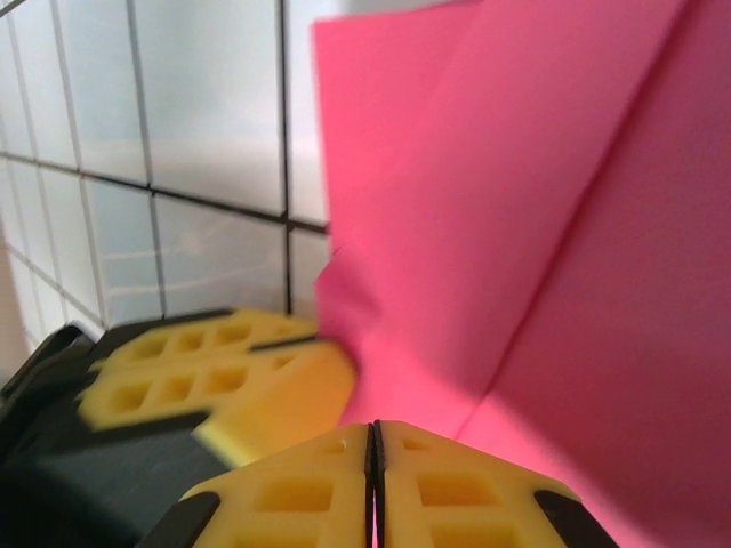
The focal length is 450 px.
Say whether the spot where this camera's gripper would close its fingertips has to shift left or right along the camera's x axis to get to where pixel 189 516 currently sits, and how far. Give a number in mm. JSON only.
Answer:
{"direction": "left", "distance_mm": 25}

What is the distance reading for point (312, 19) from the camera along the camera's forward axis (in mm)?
114

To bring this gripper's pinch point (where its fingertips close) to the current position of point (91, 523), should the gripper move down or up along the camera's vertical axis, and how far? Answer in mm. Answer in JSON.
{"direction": "down", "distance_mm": 24}

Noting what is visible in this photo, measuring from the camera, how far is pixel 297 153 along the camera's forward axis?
0.422 feet

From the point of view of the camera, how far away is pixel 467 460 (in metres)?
0.071

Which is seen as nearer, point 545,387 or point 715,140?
point 715,140

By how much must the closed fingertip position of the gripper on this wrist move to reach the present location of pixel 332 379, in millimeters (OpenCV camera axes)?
(-10, -8, 23)

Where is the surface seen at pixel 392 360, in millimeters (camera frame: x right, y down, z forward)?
(7, 21, 117)

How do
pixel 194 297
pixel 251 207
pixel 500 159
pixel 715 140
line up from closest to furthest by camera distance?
pixel 715 140 → pixel 500 159 → pixel 251 207 → pixel 194 297

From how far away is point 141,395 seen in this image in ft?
0.370

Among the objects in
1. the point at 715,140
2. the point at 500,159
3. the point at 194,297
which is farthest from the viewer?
the point at 194,297

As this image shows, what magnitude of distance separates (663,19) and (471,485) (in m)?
0.076

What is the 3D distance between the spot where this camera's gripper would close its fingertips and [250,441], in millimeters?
28

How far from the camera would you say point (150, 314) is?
23.5 centimetres

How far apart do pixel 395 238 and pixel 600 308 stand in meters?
0.047

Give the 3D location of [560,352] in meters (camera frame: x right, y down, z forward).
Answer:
(0.038, 0.014, 0.087)

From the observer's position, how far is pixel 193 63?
6.17 inches

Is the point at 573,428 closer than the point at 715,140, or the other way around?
the point at 715,140

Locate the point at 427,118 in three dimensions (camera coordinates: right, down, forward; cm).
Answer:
(1.3, -3.4, 9.5)

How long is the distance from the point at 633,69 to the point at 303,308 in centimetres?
10.4

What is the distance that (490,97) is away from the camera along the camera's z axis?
0.086 metres

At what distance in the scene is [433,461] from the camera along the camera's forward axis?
71mm

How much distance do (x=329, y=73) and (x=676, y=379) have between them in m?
0.092

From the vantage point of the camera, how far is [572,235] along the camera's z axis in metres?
0.081

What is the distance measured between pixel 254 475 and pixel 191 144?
138 mm

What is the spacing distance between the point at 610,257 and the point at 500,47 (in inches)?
1.69

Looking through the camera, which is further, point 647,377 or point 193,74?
point 193,74
